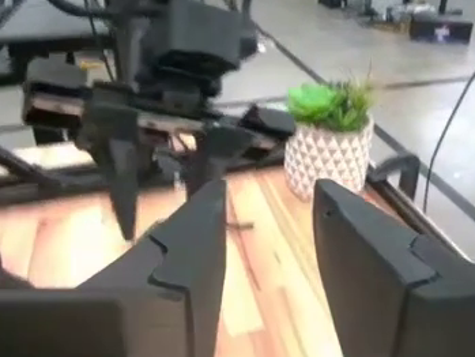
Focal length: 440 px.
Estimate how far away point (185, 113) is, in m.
0.298
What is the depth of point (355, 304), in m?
0.080
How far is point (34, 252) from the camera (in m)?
0.602
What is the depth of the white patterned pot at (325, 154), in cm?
66.8
